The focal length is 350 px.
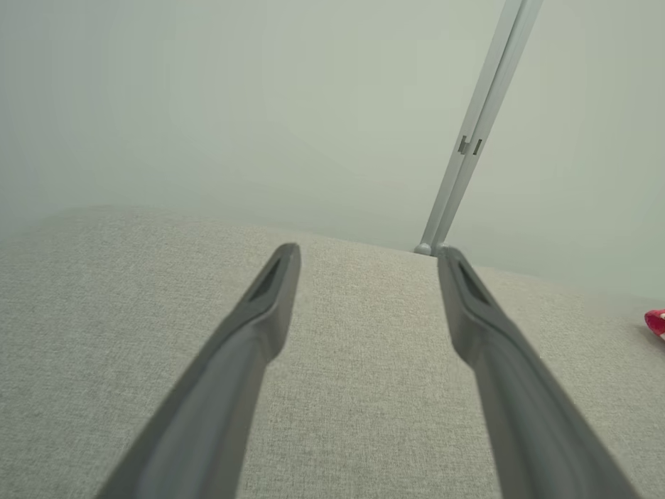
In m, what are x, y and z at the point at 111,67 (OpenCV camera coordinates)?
(-0.365, -0.301, 0.570)

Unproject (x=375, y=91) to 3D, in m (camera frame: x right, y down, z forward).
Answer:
(0.080, -0.293, 0.622)

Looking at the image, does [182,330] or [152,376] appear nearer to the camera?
[152,376]

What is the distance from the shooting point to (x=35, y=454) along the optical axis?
0.627 feet

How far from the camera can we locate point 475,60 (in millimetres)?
605

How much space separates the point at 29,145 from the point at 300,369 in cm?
68.4

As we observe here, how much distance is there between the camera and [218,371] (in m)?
0.068

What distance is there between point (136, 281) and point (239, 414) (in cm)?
29.5

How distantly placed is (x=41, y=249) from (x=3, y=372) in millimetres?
151

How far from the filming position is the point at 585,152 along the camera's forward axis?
27.89 inches

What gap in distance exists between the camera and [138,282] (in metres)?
0.316

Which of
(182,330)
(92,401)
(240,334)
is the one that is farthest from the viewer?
(182,330)

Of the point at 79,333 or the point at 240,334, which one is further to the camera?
the point at 79,333

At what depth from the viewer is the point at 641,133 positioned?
69.2cm

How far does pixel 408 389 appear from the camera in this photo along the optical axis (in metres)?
0.266

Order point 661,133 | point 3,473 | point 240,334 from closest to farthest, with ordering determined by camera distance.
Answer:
point 240,334
point 3,473
point 661,133

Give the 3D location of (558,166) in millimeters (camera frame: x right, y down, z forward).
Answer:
(503, -185, 722)

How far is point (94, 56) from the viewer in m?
0.559

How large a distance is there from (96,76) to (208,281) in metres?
0.485

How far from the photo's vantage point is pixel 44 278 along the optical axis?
0.994 ft

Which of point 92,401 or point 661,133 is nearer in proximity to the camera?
point 92,401

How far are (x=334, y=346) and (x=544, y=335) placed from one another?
23.4cm

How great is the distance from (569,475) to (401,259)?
0.411 m
